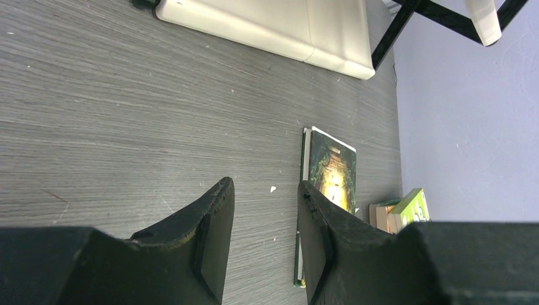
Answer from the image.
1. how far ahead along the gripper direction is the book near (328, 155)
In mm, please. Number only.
191
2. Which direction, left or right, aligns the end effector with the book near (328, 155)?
right
